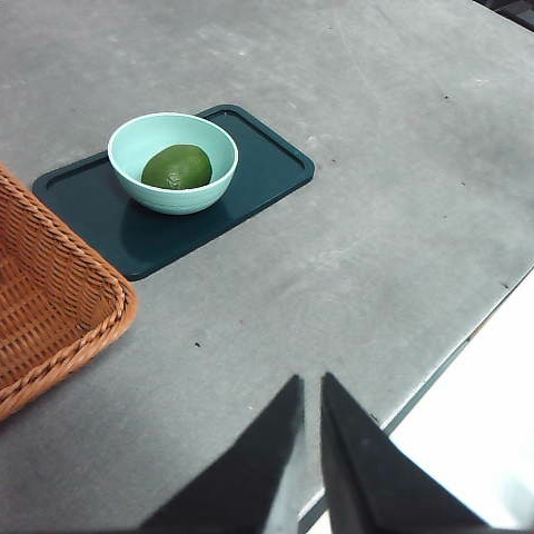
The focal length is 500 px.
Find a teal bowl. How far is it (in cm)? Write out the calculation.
Position in the image: (174, 200)
Opposite edges: (111, 163), (237, 163)
Apparent size = 237 − 111 = 126 px
Physical size ≈ 11.8 cm
Depth = focal length × physical size ÷ apparent size = 500 × 11.8 ÷ 126 = 46.8 cm
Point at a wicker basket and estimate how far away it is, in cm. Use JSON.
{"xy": [27, 323], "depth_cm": 40.1}
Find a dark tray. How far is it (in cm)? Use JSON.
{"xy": [273, 167], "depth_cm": 58.1}
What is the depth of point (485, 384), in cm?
44.8
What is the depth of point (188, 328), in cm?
43.1
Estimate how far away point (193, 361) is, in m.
0.41
